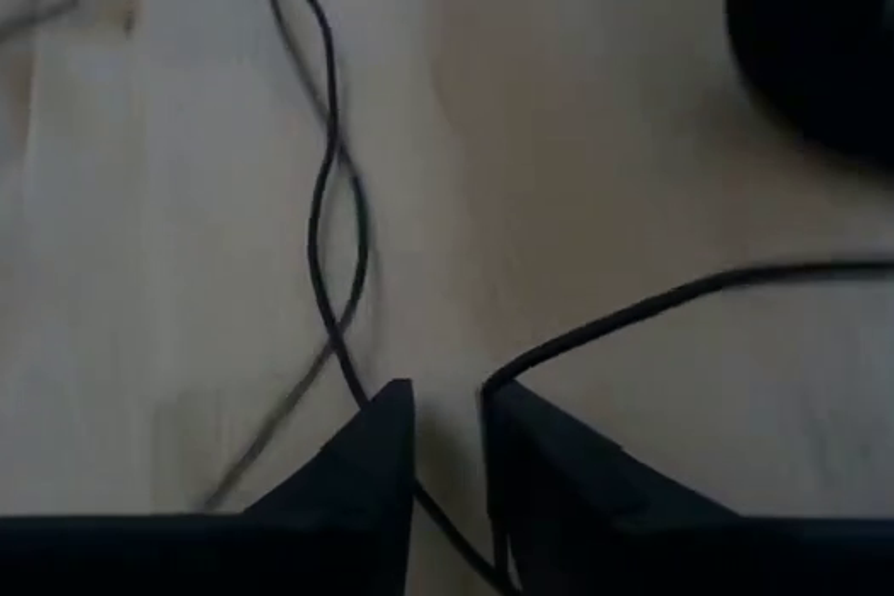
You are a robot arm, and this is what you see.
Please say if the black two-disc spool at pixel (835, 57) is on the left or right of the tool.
right
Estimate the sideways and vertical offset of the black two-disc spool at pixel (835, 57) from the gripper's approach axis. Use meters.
right: 0.076 meters; up: 0.064 meters
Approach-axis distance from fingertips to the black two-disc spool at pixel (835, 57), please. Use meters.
0.025 meters
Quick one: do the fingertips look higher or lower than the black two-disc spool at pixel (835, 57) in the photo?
lower
